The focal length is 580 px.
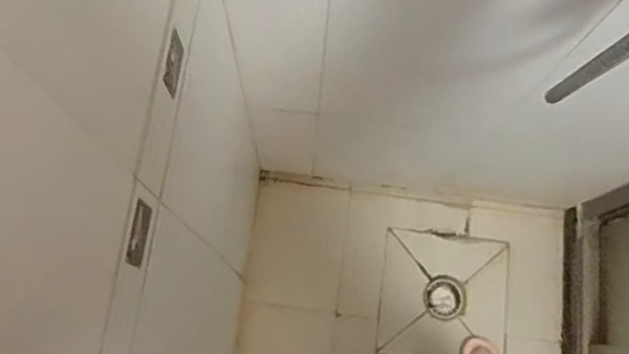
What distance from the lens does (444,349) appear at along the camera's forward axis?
1.347 metres

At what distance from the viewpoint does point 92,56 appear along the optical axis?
399 mm

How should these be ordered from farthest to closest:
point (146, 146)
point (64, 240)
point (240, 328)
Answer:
point (240, 328) > point (146, 146) > point (64, 240)

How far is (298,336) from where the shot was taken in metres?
1.350

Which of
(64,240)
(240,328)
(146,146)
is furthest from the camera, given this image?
(240,328)

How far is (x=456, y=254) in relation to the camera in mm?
1412

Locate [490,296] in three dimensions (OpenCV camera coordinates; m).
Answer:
(0.416, 0.282, 1.383)

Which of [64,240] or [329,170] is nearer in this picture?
[64,240]

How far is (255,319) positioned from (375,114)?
54.1 centimetres

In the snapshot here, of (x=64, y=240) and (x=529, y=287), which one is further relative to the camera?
(x=529, y=287)

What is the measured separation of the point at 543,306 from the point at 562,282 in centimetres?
7.2

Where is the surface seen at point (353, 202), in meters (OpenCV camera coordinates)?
(0.095, 0.063, 1.411)

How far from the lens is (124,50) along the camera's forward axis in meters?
0.430

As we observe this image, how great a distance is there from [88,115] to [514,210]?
3.954ft

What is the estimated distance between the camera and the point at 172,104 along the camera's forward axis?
51.4cm

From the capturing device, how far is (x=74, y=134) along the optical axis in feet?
1.256

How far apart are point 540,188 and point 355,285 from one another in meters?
0.487

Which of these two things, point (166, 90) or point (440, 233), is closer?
point (166, 90)

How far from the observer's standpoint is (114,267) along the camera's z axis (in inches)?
16.56

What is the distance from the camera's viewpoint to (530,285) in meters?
1.382

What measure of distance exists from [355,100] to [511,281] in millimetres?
568

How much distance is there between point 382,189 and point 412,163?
97 millimetres

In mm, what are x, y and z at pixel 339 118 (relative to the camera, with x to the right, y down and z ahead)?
(57, -134, 1337)
